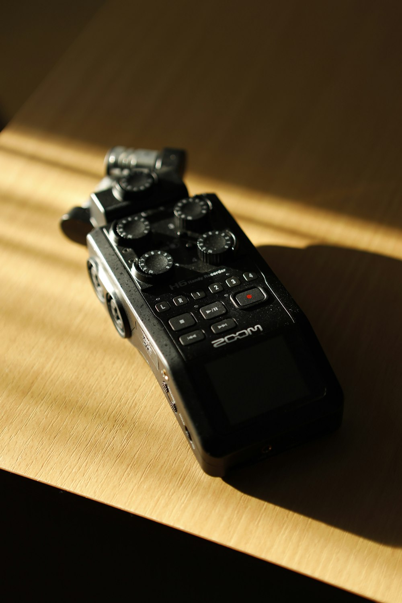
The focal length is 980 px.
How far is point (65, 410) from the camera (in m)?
0.521
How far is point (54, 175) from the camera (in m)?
0.650
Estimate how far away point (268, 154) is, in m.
0.650
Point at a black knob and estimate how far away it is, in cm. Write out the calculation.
Position in the image: (134, 185)
Edge pixels: (113, 194), (155, 175)
Apparent span = √((155 - 113)² + (194 - 175)²) = 46 px
Physical span ≈ 2.6 cm
Depth = focal length × physical span / apparent span = 980 × 2.6 / 46 = 55.4 cm
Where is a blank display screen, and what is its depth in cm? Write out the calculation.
Position in the image: (257, 379)
Edge pixels: (216, 390), (299, 370)
Apparent span = √((299 - 216)² + (390 - 370)²) = 85 px
Physical span ≈ 4.2 cm
Depth = focal length × physical span / apparent span = 980 × 4.2 / 85 = 48.4 cm
